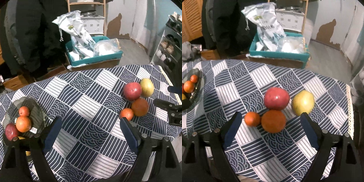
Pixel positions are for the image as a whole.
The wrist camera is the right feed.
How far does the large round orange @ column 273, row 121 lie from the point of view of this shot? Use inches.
8 inches

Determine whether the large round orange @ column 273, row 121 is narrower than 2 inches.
no

